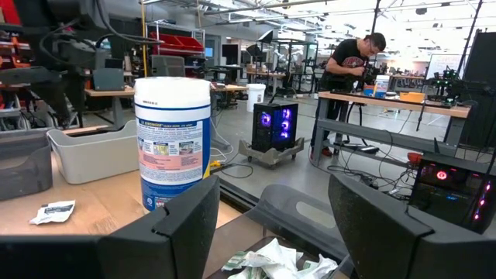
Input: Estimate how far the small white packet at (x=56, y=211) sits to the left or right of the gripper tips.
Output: left 0.315 metres
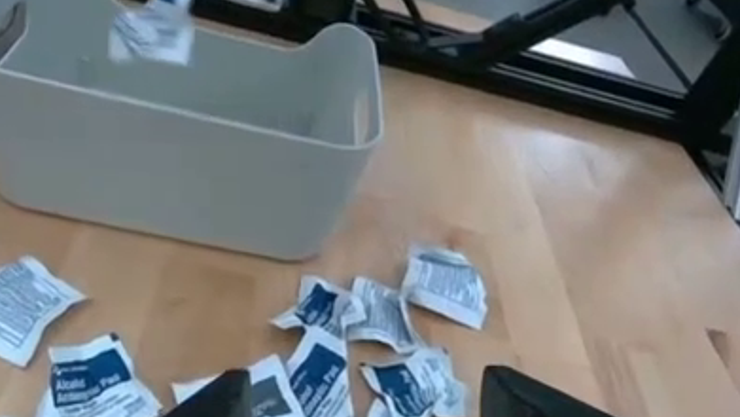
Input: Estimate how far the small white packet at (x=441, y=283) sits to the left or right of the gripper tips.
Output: right 0.062 metres
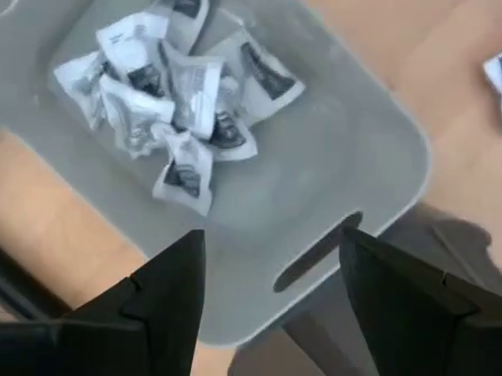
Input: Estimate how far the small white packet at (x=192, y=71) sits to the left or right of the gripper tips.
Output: left 0.034 metres
